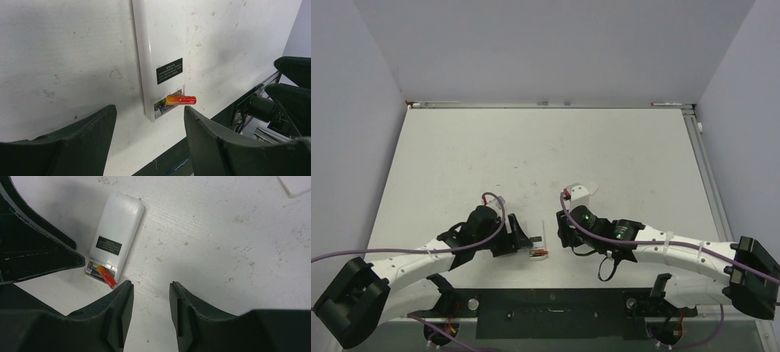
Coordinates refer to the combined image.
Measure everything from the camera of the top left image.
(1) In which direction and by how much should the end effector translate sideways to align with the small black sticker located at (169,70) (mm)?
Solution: right: 20 mm
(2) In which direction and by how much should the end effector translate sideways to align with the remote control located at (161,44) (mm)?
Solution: right: 11 mm
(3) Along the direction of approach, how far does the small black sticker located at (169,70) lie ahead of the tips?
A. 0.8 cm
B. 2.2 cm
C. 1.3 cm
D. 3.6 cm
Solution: D
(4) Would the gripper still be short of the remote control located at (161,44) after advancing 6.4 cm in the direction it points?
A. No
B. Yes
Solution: A
